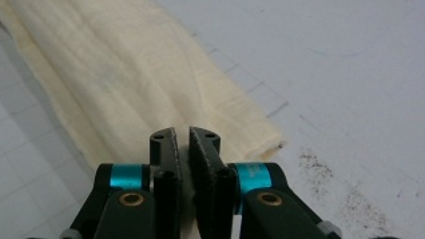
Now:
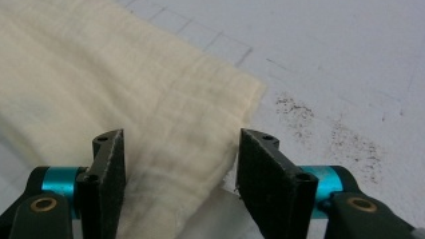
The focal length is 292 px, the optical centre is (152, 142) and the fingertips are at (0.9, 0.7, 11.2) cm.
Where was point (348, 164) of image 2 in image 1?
[356, 229]
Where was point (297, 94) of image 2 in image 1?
[321, 153]
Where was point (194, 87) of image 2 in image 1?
[219, 119]
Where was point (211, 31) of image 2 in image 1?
[254, 79]
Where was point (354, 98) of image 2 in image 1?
[375, 169]
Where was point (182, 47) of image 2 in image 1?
[227, 85]
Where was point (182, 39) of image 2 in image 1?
[230, 78]
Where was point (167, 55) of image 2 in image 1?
[212, 88]
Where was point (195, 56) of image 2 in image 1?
[235, 96]
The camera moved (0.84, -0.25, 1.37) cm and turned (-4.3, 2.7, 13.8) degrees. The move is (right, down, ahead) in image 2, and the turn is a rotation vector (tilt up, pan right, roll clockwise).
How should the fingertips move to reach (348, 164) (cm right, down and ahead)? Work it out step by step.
Same point in image 1: (356, 229)
Lens distortion: small
Corrected for the turn = (356, 229) rotated by (4.3, -2.7, -13.8) degrees = (345, 157)
Disparity in y = 157 - 164 = -7 px, too small to triangulate
Depth by eye: about 12.0 cm
Right of the camera = (x - centre x) * depth / focal length = (348 - 152) * 12.0 / 292 = 8.1 cm
Down from the camera = (y - centre y) * depth / focal length = (164 - 142) * 12.0 / 292 = 0.9 cm
Offset = (right, down, depth) - fingertips = (8.1, 0.9, 12.0) - (0.9, 0.7, 11.2) = (7.2, 0.2, 0.8) cm
Between the fingers? no
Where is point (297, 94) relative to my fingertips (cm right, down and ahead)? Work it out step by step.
Same point in image 1: (321, 153)
Lens distortion: small
Corrected for the turn = (321, 153) rotated by (4.3, -2.7, -13.8) degrees = (299, 93)
Disparity in x = 299 - 297 = 2 px, too small to triangulate
Depth by eye: about 14.1 cm
Right of the camera = (x - centre x) * depth / focal length = (297 - 152) * 14.1 / 292 = 7.0 cm
Down from the camera = (y - centre y) * depth / focal length = (94 - 142) * 14.1 / 292 = -2.3 cm
Offset = (right, down, depth) - fingertips = (7.0, -2.3, 14.1) - (0.9, 0.7, 11.2) = (6.1, -3.0, 2.9) cm
Between the fingers? no
